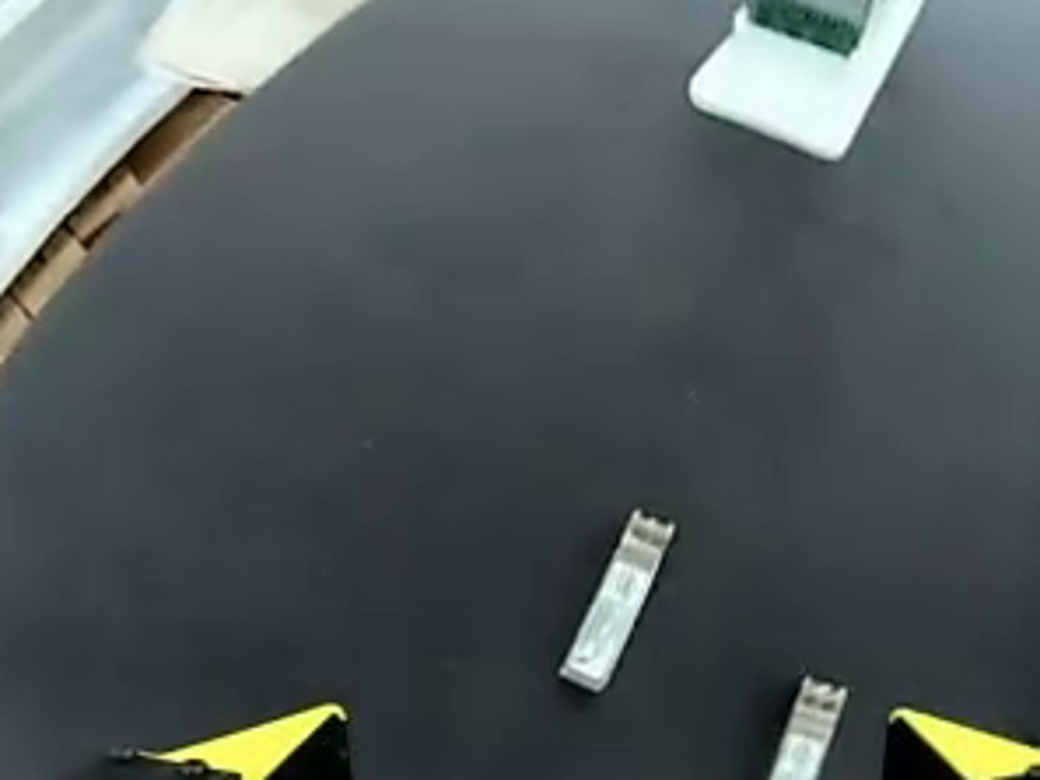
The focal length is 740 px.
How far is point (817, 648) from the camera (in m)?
0.218
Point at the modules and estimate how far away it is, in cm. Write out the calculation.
Location: (614, 599)
Opposite edges: (578, 688), (655, 520)
Size in the image = √((655 - 578)² + (688 - 520)²) = 185 px
Real size ≈ 5.8 cm
Depth = focal length × real size / size in the image = 740 × 5.8 / 185 = 23.2 cm
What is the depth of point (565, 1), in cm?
36.2
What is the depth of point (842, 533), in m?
0.235
